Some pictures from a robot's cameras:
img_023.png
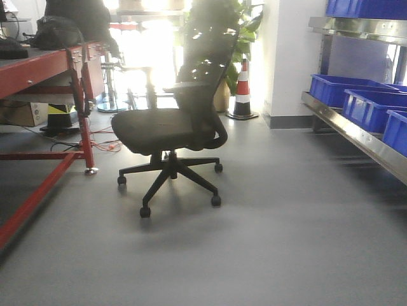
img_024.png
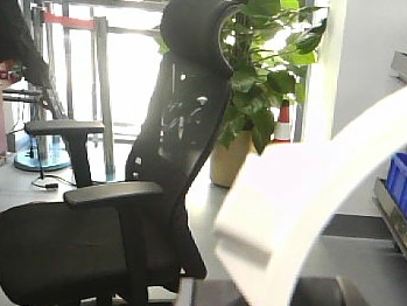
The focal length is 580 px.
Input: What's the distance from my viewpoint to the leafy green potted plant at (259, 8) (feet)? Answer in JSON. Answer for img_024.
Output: {"result_ft": 8.5}
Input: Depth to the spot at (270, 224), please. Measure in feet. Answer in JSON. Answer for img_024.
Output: {"result_ft": 0.3}
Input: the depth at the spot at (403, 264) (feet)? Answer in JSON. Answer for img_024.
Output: {"result_ft": 7.6}
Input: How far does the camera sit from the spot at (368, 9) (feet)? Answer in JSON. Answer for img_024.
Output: {"result_ft": 7.1}
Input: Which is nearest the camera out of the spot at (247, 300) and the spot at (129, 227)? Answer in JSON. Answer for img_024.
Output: {"result": "spot at (247, 300)"}
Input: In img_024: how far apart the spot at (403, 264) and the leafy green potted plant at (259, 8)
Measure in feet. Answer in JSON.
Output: {"result_ft": 4.2}
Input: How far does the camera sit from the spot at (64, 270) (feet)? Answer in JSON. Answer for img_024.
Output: {"result_ft": 4.9}
